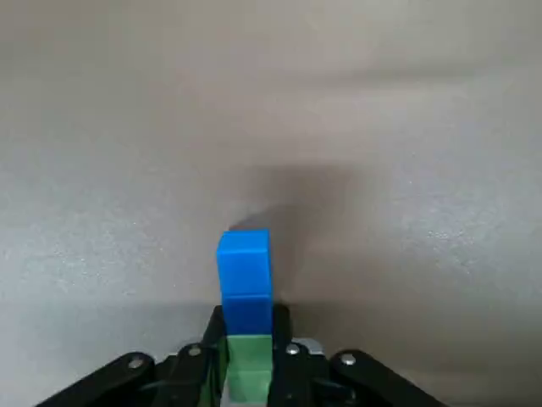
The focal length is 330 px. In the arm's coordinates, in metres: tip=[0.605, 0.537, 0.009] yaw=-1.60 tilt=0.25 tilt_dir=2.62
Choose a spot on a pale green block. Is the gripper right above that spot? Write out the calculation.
Pale green block: pixel (251, 351)
Spot straight below the gripper: (254, 319)
Gap right in the image ≈ 0.003 m
Gap up in the image ≈ 0.004 m
Image right, in the arm's axes = (cos(yaw), sin(yaw)) = (cos(-1.60), sin(-1.60)) = (-0.029, -1.000)
Image up, in the arm's axes = (-sin(yaw), cos(yaw)) = (1.000, -0.029)
Move = gap right × image right + gap up × image up = 0.003 × (-0.029, -1.000) + 0.004 × (1.000, -0.029) = (0.004, -0.003) m
Goal = tip + move = (0.605, 0.537) + (0.004, -0.003) = (0.609, 0.534) m
Length of the move = √(0.004² + (-0.003)²) = 0.005 m
Lined up (within 0.02 m)? 0.005 < 0.02, so yes
